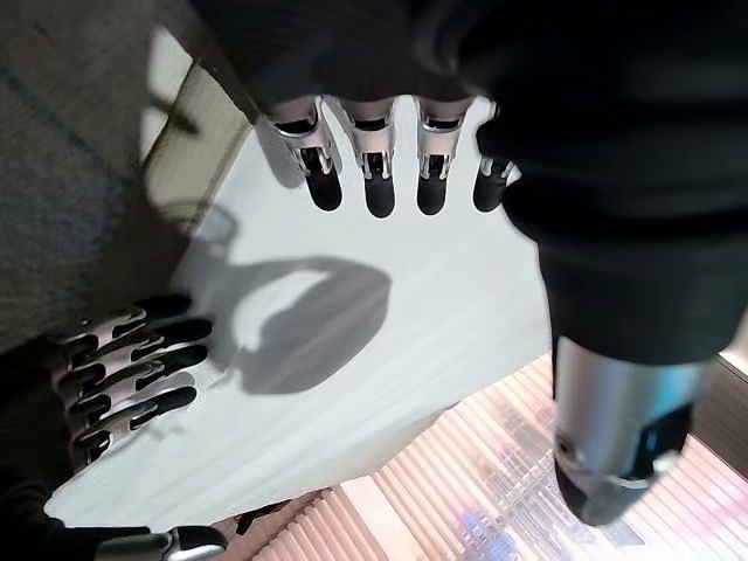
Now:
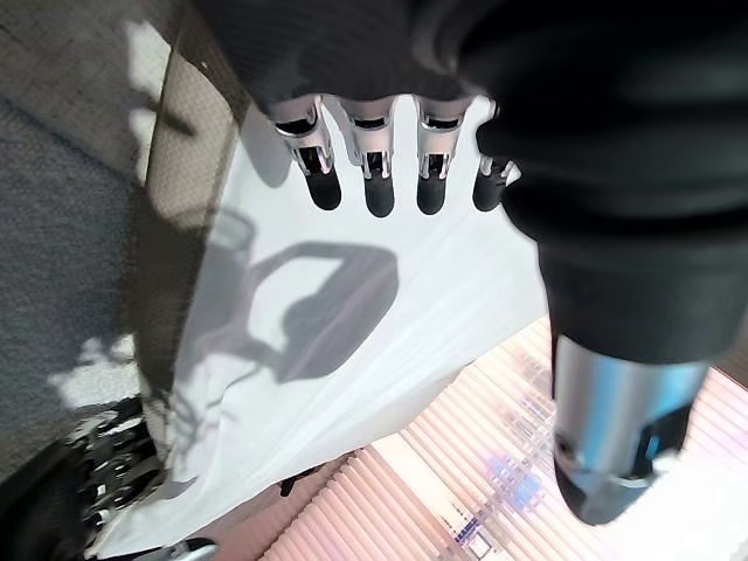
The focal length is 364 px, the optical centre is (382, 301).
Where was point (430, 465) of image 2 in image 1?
[400, 515]
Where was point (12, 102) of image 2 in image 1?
[36, 98]
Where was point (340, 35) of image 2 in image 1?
on the gripper
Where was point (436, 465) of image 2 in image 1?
[406, 516]
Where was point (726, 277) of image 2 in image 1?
on the gripper
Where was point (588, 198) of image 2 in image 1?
on the gripper
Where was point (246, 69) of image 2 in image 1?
on the gripper
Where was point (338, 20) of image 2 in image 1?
on the gripper
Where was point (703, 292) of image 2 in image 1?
on the gripper
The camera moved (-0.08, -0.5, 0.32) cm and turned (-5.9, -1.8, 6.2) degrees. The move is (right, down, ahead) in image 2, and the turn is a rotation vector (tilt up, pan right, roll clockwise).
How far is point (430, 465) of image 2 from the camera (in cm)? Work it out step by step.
Same point in image 1: (400, 515)
Lens distortion: small
With the camera's turn undone = (400, 515) rotated by (5.9, 1.8, -6.2) degrees = (430, 464)
Disparity in y = 464 - 465 = -1 px, too small to triangulate
Depth by eye ~ 165.4 cm
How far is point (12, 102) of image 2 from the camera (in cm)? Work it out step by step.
Same point in image 1: (36, 98)
Lens distortion: small
With the camera's turn undone = (36, 98) rotated by (5.9, 1.8, -6.2) degrees = (15, 93)
Disparity in y = 93 - 102 = -9 px, too small to triangulate
Depth by eye ~ 15.2 cm
